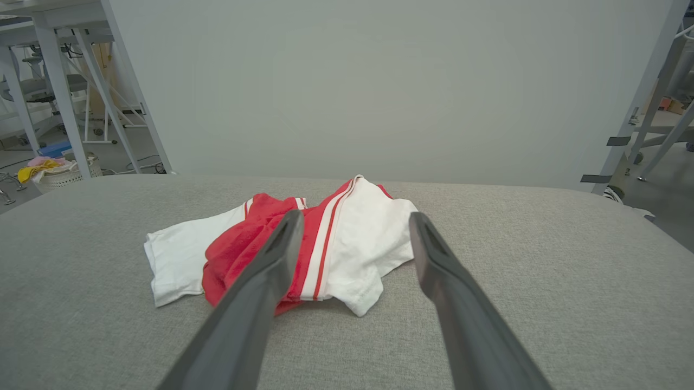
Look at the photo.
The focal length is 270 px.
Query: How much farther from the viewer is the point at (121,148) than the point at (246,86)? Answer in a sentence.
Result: Compared with the point at (246,86), the point at (121,148) is farther from the lens by 125.8 cm.
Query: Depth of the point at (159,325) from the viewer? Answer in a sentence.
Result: Seen from the camera, the point at (159,325) lies at a depth of 22.8 cm.
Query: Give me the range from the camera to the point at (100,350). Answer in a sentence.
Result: From the lens, the point at (100,350) is about 21.1 cm away.
